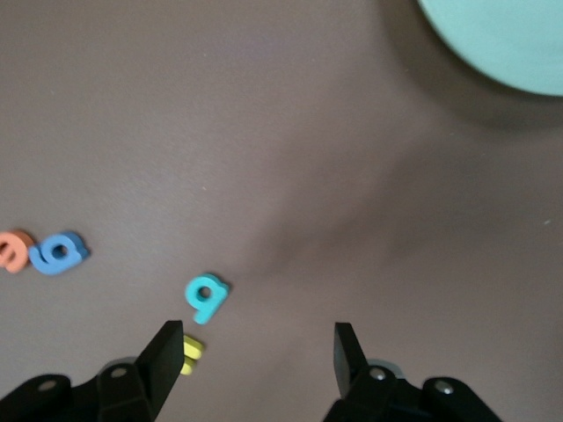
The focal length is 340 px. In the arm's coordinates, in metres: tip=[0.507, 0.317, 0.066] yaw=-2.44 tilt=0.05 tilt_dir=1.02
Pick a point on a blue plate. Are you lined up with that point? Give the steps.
Blue plate: at (508, 39)
Spot straight below the gripper: (271, 284)
Gap right in the image ~ 0.144 m
Gap up in the image ~ 0.155 m
Image right, in the arm's axes = (cos(yaw), sin(yaw)) = (cos(-2.44), sin(-2.44)) = (-0.764, -0.645)
Image up, in the arm's axes = (-sin(yaw), cos(yaw)) = (0.645, -0.764)
Move = gap right * image right + gap up * image up = 0.144 * (-0.764, -0.645) + 0.155 * (0.645, -0.764) = (-0.010, -0.211) m
Target = tip + move = (0.507, 0.317) + (-0.010, -0.211) = (0.497, 0.106) m
Distance to move = sqrt((-0.010)**2 + (-0.211)**2) = 0.211 m
Lined up (within 0.02 m)? 0.211 >= 0.02, so no
